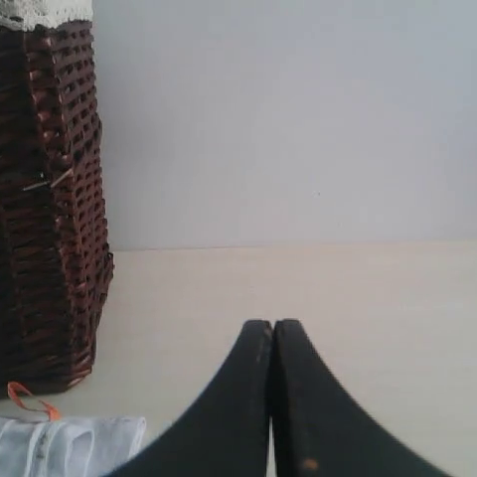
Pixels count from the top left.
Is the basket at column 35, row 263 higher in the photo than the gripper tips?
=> Yes.
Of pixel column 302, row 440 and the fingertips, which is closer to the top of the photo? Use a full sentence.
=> The fingertips are nearer the top of the photo than pixel column 302, row 440.
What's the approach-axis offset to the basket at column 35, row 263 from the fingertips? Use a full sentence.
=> The remaining forward travel before the fingers are even with the basket is 10.6 inches.
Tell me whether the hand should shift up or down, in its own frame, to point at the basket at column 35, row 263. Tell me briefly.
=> Move down.
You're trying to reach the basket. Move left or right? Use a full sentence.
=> The side of the gripper that the basket is on is the left.
